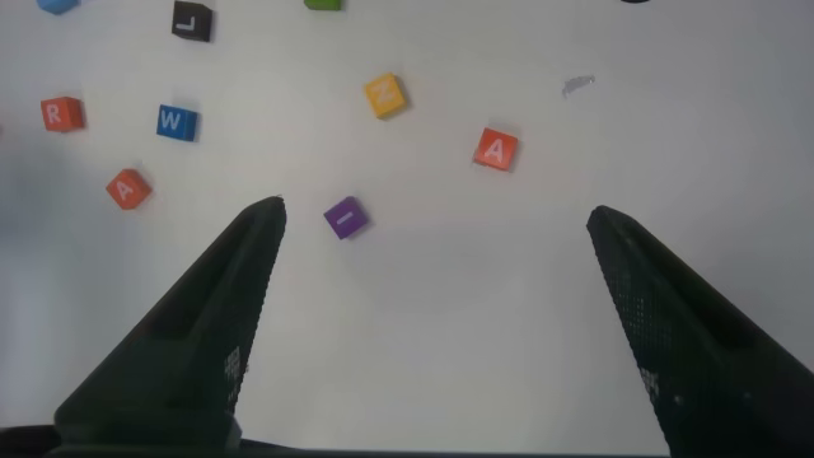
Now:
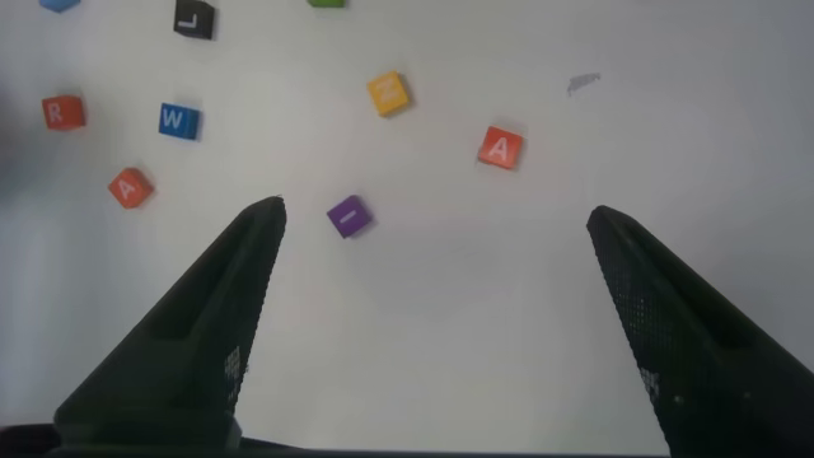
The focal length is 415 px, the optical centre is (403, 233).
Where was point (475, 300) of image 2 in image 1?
[471, 301]
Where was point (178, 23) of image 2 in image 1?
[176, 25]
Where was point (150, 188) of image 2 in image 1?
[148, 190]
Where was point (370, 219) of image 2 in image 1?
[367, 220]
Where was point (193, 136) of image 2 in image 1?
[191, 138]
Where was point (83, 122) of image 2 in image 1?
[81, 124]
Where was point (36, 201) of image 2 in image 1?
[34, 202]
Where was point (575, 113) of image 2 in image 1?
[570, 115]
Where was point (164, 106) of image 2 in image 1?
[162, 107]
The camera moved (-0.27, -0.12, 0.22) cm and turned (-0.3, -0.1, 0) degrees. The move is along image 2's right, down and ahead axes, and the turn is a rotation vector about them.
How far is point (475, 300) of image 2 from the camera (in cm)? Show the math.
In image 1: (471, 301)
Lens distortion: small
With the camera's turn undone = (471, 301) rotated by (0.3, 0.1, 0) degrees = (472, 299)
Disparity in x = 472 − 475 = -3 px, too small to triangulate
Depth ≈ 38.9 cm
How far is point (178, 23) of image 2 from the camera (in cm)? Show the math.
In image 1: (176, 25)
Lens distortion: small
With the camera's turn undone = (176, 25) rotated by (0.3, 0.1, 0) degrees = (176, 22)
Disparity in x = 176 − 178 = -2 px, too small to triangulate
Depth ≈ 37.7 cm
